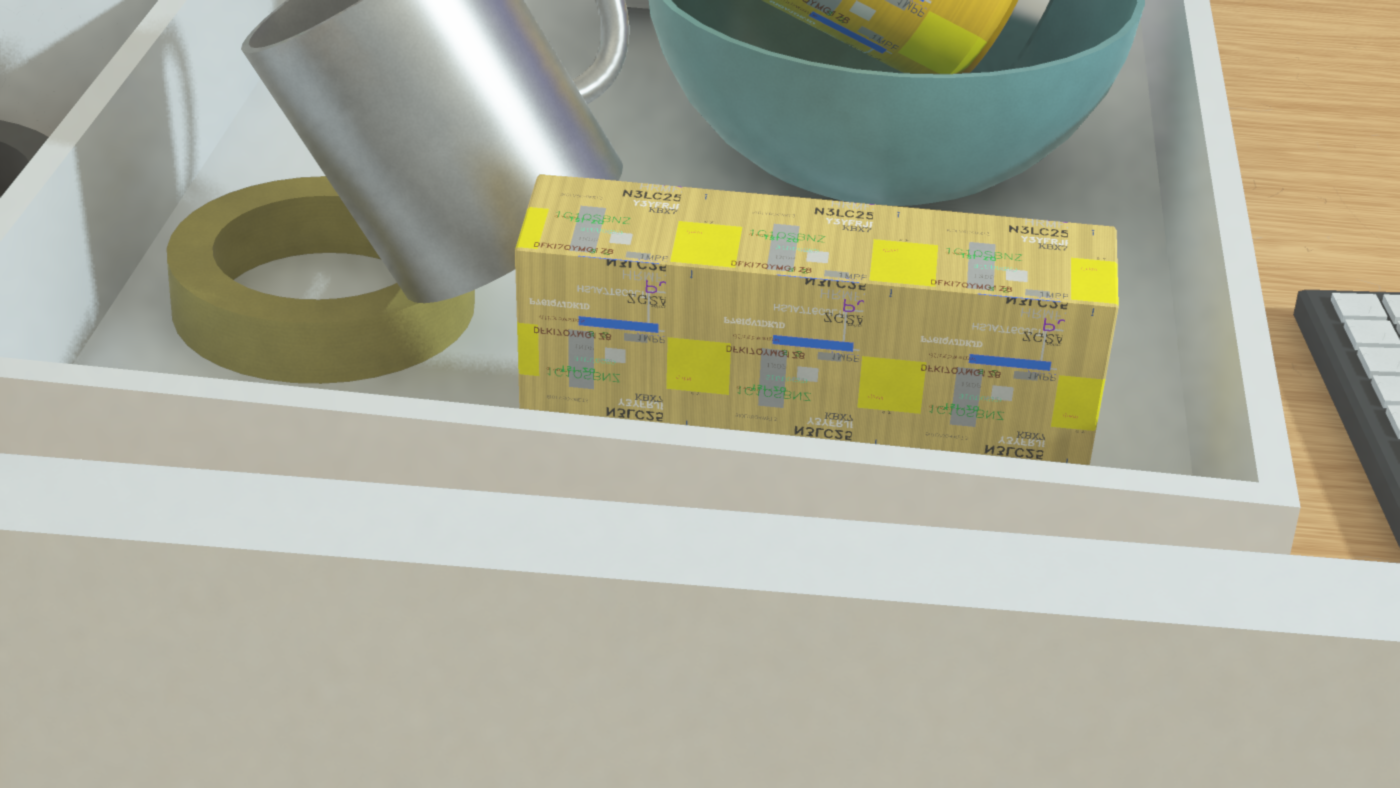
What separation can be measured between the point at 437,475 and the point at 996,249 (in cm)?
18.1

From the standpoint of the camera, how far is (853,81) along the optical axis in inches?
33.21

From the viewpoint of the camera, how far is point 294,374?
79.8 cm

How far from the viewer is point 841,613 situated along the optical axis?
353mm

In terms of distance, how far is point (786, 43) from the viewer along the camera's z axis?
1003 millimetres

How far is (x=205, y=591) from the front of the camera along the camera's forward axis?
36.0 cm

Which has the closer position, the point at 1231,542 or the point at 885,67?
the point at 1231,542

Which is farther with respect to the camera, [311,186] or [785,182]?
[785,182]

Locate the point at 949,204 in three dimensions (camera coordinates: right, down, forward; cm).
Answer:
(9.9, -7.5, 93.3)

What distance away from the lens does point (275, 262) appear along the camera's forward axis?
2.853 feet

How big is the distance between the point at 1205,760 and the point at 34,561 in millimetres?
182

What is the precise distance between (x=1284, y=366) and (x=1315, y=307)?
27mm

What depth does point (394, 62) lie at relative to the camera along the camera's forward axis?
0.73 meters

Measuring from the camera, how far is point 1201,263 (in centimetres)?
80.6

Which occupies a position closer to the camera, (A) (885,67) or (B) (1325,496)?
(B) (1325,496)

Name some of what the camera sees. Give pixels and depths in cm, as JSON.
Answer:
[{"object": "box", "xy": [815, 318], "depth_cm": 70.2}]

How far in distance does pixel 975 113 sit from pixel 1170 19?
0.537 feet

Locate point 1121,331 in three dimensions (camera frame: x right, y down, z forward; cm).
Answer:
(15.3, -2.3, 85.5)
